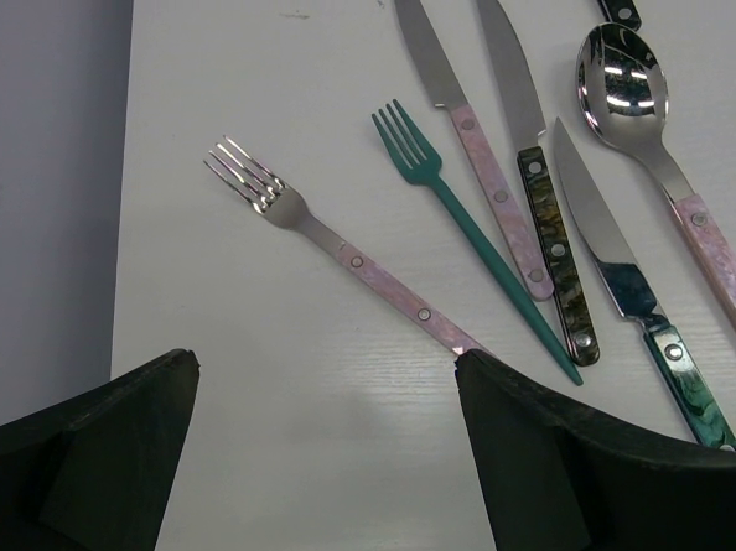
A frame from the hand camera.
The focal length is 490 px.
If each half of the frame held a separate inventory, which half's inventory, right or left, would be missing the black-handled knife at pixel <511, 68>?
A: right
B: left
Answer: B
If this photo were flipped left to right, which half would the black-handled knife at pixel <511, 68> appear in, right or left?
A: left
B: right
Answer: A
